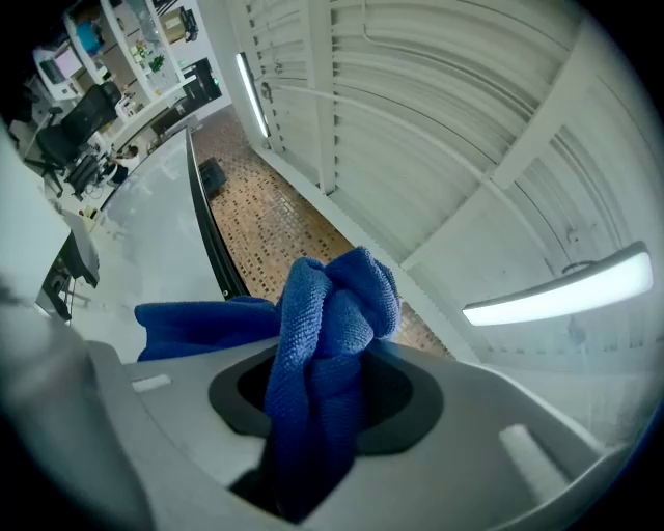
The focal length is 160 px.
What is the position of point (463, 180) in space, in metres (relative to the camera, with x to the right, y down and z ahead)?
(0.832, -0.502, 0.728)

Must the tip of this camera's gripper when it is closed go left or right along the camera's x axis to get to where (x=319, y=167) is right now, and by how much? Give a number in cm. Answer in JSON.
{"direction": "left", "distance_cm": 9.8}

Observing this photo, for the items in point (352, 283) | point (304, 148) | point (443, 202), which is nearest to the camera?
point (352, 283)

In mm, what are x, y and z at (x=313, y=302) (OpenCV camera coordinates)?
(-7, 21, 81)

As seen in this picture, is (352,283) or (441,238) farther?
(441,238)

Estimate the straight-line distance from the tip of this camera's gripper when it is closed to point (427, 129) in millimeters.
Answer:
1198

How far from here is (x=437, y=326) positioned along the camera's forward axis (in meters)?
1.435

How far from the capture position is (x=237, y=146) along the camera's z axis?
2.705 m

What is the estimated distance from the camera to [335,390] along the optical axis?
69 mm

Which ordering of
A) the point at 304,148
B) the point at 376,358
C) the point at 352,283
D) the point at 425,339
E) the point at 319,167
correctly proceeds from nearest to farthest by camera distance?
1. the point at 376,358
2. the point at 352,283
3. the point at 425,339
4. the point at 319,167
5. the point at 304,148

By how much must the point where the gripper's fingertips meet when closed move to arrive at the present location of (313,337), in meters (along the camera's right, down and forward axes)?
(0.000, -0.016, -0.033)

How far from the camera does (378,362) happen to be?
7.2cm

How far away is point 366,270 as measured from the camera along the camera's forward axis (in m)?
0.096

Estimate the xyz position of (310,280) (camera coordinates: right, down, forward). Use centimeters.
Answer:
(-1.0, 1.0, 8.9)

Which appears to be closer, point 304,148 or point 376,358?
point 376,358

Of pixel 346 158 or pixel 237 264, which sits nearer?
pixel 346 158

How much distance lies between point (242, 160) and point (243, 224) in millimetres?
1617

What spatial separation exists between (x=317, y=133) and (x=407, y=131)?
857 millimetres

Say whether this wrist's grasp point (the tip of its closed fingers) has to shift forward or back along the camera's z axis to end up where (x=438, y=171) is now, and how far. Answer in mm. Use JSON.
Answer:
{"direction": "forward", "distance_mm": 729}

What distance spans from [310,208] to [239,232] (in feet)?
3.305

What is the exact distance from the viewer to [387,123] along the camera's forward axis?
872 millimetres

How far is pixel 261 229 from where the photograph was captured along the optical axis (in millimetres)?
1924

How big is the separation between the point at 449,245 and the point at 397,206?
1.933 ft

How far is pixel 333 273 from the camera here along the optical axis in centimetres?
9.7

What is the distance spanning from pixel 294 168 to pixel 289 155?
47.9 centimetres

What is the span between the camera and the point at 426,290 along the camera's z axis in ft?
5.139

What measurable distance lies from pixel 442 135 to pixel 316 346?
1.176 m
